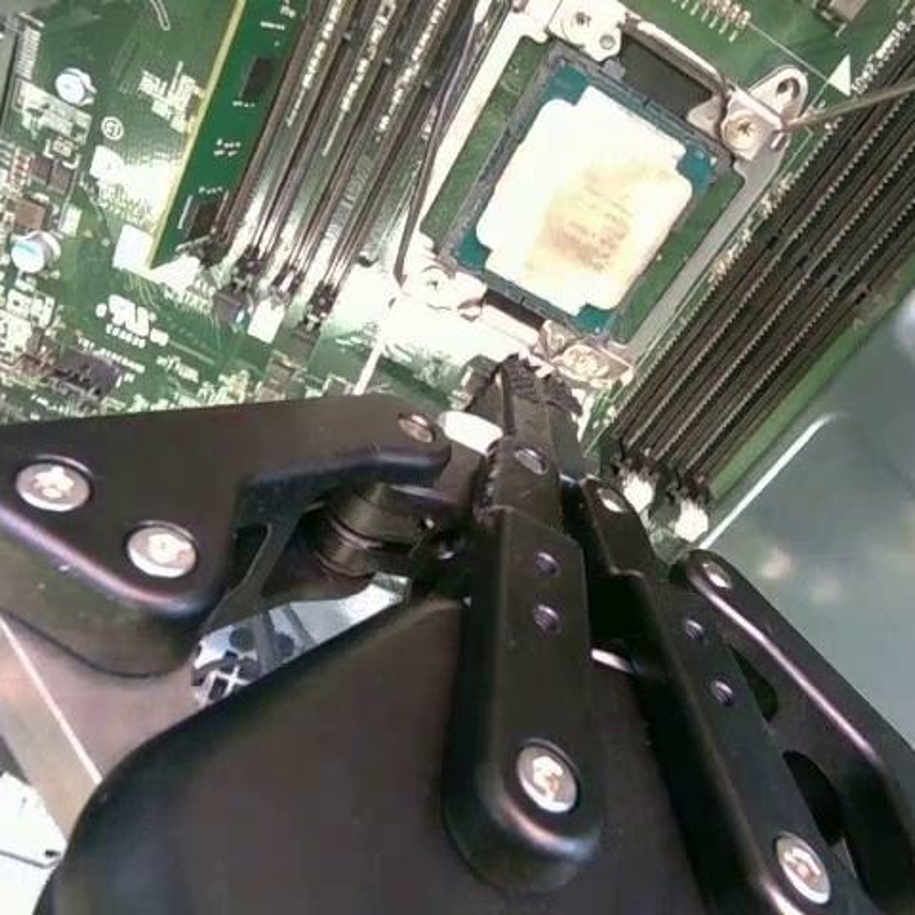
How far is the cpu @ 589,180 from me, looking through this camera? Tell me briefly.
The cpu @ 589,180 lies at roughly 18 cm from the camera.
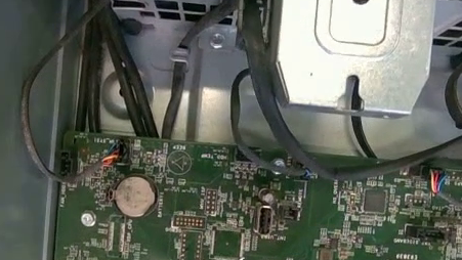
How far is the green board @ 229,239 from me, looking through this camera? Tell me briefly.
The green board @ 229,239 lies at roughly 21 cm from the camera.
